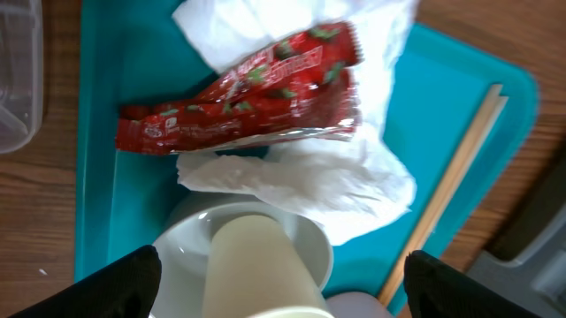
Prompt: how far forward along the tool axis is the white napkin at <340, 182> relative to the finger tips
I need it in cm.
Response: ~7.0 centimeters.

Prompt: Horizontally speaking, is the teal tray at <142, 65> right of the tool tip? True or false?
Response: False.

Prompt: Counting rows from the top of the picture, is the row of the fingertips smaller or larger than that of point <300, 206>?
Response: Larger.

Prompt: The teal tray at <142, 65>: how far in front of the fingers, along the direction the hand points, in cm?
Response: ~8.8 centimeters.

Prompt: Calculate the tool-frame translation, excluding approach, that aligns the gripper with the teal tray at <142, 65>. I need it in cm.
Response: Left: 7.5 centimeters / up: 5.0 centimeters.

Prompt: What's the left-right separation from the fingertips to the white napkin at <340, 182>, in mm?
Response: Right: 33 millimeters.

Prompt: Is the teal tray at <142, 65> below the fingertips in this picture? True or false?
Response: False.

